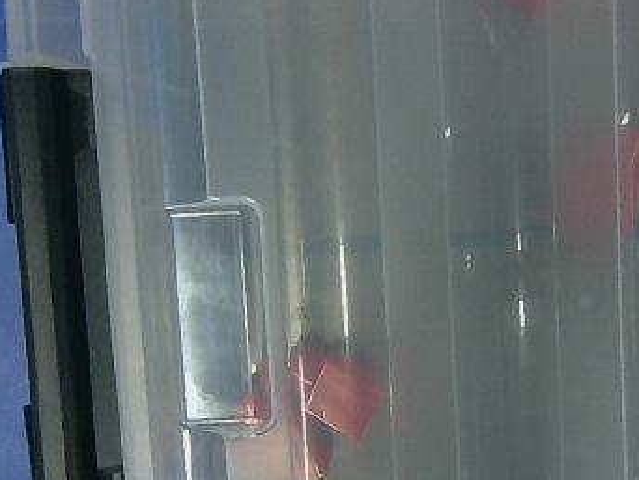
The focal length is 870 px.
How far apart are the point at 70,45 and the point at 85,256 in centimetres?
7.6

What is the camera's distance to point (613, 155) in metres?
0.292

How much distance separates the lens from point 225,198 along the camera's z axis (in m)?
0.307

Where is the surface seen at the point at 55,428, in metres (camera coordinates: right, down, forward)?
(-0.094, 0.068, 0.320)

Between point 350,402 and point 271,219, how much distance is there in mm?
70

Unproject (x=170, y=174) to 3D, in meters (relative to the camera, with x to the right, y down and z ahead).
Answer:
(-0.051, -0.023, 0.307)

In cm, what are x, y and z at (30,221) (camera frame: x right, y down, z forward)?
(-10.0, -0.6, 31.5)

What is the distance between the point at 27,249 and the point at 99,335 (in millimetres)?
39

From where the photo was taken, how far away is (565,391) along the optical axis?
0.298 metres

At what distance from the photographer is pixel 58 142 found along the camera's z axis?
317mm

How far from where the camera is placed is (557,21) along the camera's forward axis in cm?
29.2

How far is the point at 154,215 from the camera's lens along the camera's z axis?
309 millimetres

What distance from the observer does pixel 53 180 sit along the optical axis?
31.7cm

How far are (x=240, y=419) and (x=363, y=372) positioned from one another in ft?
0.155

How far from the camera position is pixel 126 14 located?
12.00 inches

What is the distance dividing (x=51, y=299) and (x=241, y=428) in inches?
3.20

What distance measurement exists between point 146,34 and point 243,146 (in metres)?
0.050

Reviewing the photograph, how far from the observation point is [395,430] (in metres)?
0.305
